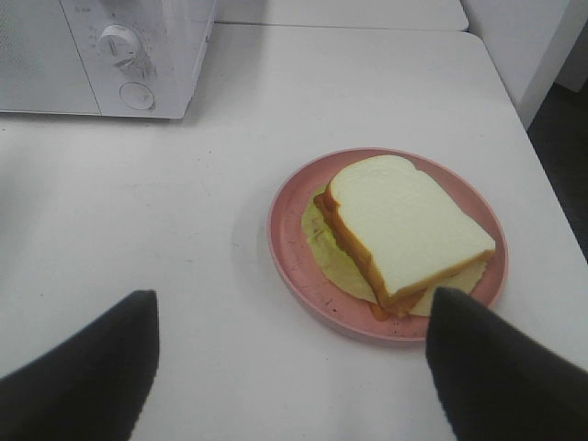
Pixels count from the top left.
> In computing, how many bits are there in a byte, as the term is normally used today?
Eight bits
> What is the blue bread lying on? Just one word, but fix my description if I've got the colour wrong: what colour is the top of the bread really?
White
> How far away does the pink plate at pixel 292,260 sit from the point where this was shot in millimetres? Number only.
405
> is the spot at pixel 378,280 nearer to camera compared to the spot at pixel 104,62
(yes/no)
Yes.
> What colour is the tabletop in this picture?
White
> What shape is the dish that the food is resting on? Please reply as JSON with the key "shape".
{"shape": "round"}
